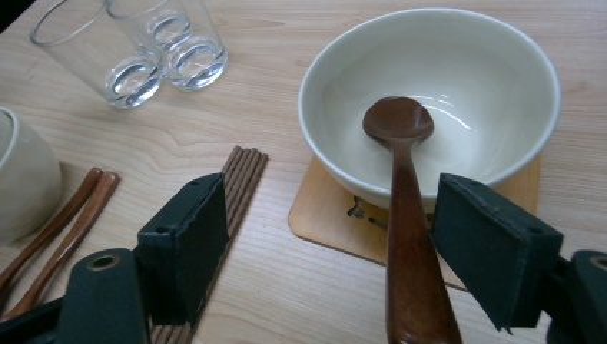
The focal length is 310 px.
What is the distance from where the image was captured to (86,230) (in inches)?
9.79

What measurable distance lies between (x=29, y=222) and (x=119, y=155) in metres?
0.085

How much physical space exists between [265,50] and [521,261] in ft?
0.955

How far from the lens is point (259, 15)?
13.33 inches

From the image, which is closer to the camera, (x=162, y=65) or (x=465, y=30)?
(x=465, y=30)

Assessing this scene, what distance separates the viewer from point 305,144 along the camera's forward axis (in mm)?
240

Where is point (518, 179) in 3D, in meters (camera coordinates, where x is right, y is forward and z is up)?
(0.130, 0.186, -0.005)

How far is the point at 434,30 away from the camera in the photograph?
182mm

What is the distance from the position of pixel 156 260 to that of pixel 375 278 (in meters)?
0.143

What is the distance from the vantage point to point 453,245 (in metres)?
0.087

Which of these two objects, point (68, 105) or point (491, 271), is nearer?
point (491, 271)

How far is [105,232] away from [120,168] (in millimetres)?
60

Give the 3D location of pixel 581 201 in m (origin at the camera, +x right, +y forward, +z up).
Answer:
(0.157, 0.173, -0.017)

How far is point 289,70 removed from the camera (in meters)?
0.284

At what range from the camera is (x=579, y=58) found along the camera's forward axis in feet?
0.714

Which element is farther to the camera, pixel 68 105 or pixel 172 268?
pixel 68 105

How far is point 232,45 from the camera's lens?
32.4 cm

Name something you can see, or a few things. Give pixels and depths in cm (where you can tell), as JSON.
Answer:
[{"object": "wooden coaster", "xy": [322, 215], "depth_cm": 20.4}, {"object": "brown wooden spoon", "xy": [401, 178]}, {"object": "cream bowl", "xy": [337, 108], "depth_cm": 19.6}]
